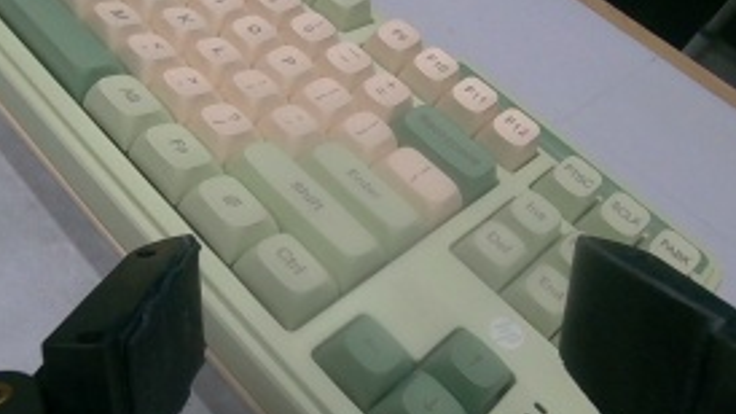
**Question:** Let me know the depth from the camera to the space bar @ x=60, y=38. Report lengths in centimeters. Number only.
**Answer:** 17.4

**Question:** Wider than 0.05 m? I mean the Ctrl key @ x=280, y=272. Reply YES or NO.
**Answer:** NO

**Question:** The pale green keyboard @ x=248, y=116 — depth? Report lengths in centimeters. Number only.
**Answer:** 18.1

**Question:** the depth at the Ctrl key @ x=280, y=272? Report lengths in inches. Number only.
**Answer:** 5.7

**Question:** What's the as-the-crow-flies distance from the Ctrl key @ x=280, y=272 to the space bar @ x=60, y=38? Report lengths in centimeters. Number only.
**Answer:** 10.3

